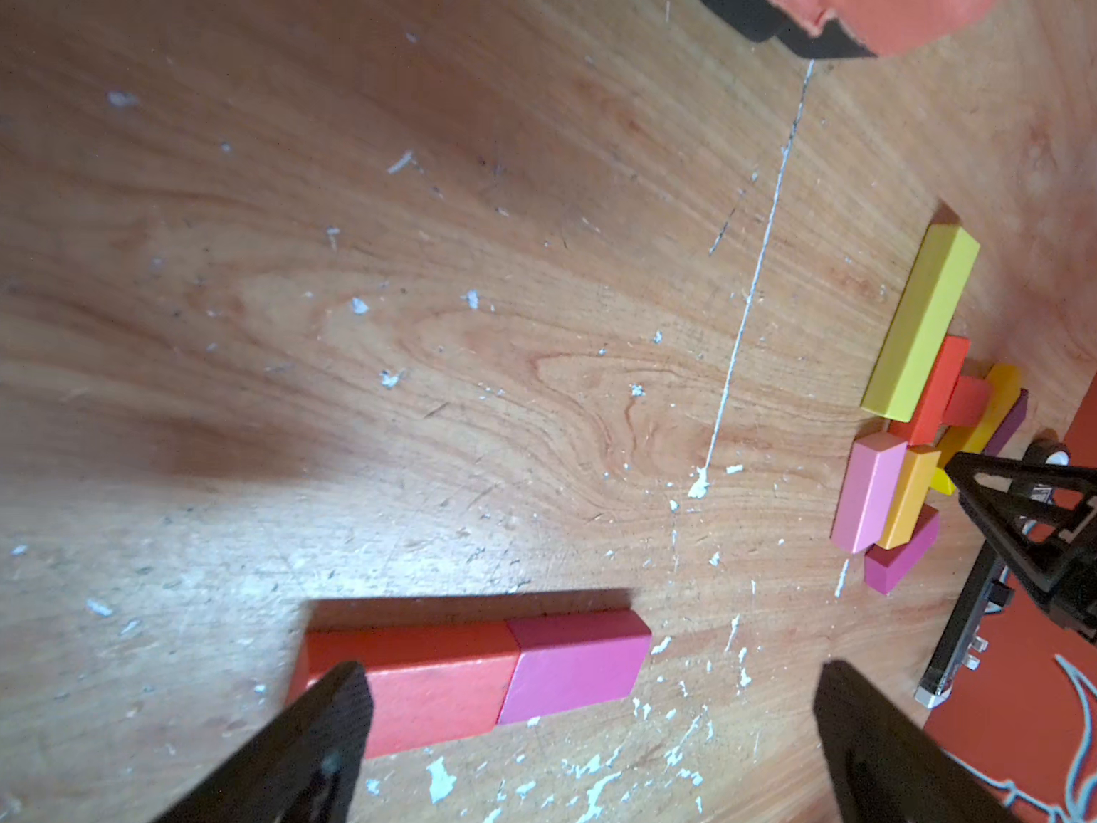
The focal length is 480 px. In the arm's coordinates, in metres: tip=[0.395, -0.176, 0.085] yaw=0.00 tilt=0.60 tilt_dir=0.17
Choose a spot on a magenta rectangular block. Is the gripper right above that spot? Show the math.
Magenta rectangular block: at (878, 452)
Where the gripper would land: (471, 524)
Offset right in the picture: about 0.209 m
Offset up in the picture: about -0.027 m, ignoring height (the point only appears above the landing spot because of the viewpoint)
Picture right, in the arm's axes = (cos(yaw), sin(yaw)) = (cos(0.00), sin(0.00)) = (1.000, 0.000)
Picture up, in the arm's axes = (-sin(yaw), cos(yaw)) = (0.000, 1.000)
Move = offset right * picture right + offset up * picture up = 0.209 * (1.000, 0.000) + (-0.027) * (0.000, 1.000) = (0.209, -0.027) m
Target = tip + move = (0.395, -0.176) + (0.209, -0.027) = (0.604, -0.203) m
Length of the move = sqrt(0.209^2 + (-0.027)^2) = 0.211 m
Lined up (within 0.02 m)? 0.211 >= 0.02, so no
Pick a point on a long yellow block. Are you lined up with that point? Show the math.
Long yellow block: at (969, 440)
Where the gripper would land: (471, 524)
Offset right in the picture: about 0.323 m
Offset up in the picture: about -0.049 m, ignoring height (the point only appears above the landing spot because of the viewpoint)
Picture right, in the arm's axes = (cos(yaw), sin(yaw)) = (cos(0.00), sin(0.00)) = (1.000, 0.000)
Picture up, in the arm's axes = (-sin(yaw), cos(yaw)) = (0.000, 1.000)
Move = offset right * picture right + offset up * picture up = 0.323 * (1.000, 0.000) + (-0.049) * (0.000, 1.000) = (0.323, -0.049) m
Target = tip + move = (0.395, -0.176) + (0.323, -0.049) = (0.718, -0.225) m
Length of the move = sqrt(0.323^2 + (-0.049)^2) = 0.327 m
Lined up (within 0.02 m)? 0.327 >= 0.02, so no
